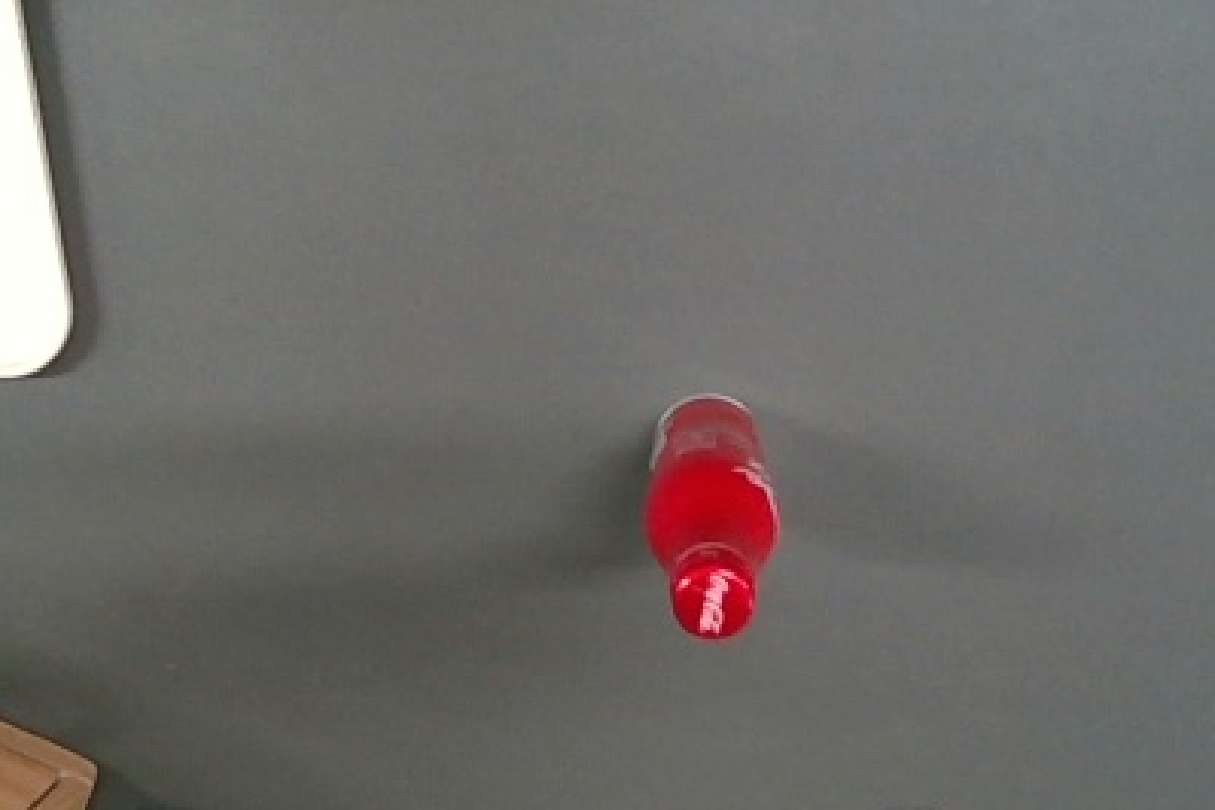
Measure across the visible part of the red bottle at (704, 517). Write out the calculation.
Actual span ≈ 4.9 cm
Endpoints: (647, 517), (778, 517)
Span in the image = 778 − 647 = 131 px
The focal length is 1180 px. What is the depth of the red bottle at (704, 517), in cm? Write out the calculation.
Distance = focal length × actual span / span in the image = 1180 × 4.9 / 131 = 44.1 cm
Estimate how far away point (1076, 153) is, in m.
0.52
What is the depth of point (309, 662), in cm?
61.0
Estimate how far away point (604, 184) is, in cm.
53.6
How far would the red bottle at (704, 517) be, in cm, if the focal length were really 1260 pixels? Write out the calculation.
Distance = focal length × actual span / span in the image = 1260 × 4.9 / 131 = 47.1 cm
